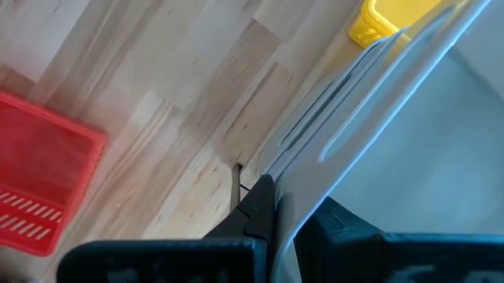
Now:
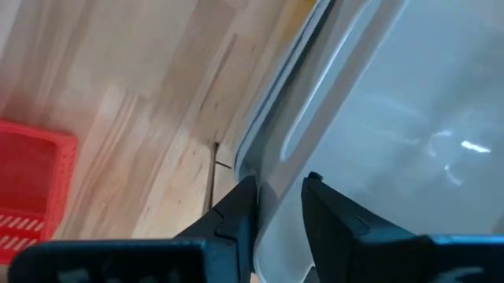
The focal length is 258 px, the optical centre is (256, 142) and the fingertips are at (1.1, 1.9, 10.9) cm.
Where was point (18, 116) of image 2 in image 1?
[59, 107]
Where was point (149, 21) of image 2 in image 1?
[197, 38]
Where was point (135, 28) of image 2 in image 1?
[184, 42]
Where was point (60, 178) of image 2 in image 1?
[87, 172]
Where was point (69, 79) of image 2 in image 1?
[114, 78]
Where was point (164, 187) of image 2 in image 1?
[179, 198]
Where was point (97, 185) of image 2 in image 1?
[116, 186]
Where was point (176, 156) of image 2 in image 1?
[197, 170]
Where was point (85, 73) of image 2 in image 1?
[130, 75]
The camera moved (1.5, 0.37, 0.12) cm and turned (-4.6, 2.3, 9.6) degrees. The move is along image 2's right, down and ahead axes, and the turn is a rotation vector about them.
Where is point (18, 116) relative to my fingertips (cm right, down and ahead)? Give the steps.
Same point in image 1: (59, 107)
Lens distortion: small
Without the rotation = (59, 107) rotated by (4.6, -2.3, -9.6) degrees = (35, 120)
Parallax in x = 35 − 18 = 17 px
Pixels from centre = 35 − 256 = -221 px
Depth = (focal length × move right − pixels from centre × move ahead) / parallax = (258 × 1.5 − (-221) × 0.12) / 17 = (387 − (-26.52)) / 17 = 413.52 / 17 = 24.3 cm
Right of the camera ≈ -22.8 cm
Down from the camera ≈ -2.5 cm
Offset = (right, down, depth) − fingertips = (-22.8, -2.5, 24.3) − (1.1, 1.9, 10.9) = (-23.9, -4.4, 13.4) cm
Is that point where the fingertips would close? no
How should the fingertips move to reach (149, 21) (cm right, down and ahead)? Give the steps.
Same point in image 1: (197, 38)
Lens distortion: small
Without the rotation = (197, 38) rotated by (4.6, -2.3, -9.6) degrees = (165, 25)
Parallax in x = 165 − 149 = 16 px
Pixels from centre = 165 − 256 = -91 px
Depth = (focal length × move right − pixels from centre × move ahead) / parallax = (258 × 1.5 − (-91) × 0.12) / 16 = (387 − (-10.92)) / 16 = 397.92 / 16 = 24.9 cm
Right of the camera ≈ -10.5 cm
Down from the camera ≈ -11.9 cm
Offset = (right, down, depth) − fingertips = (-10.5, -11.9, 24.9) − (1.1, 1.9, 10.9) = (-11.6, -13.8, 14.0) cm
Is that point where the fingertips would close? no
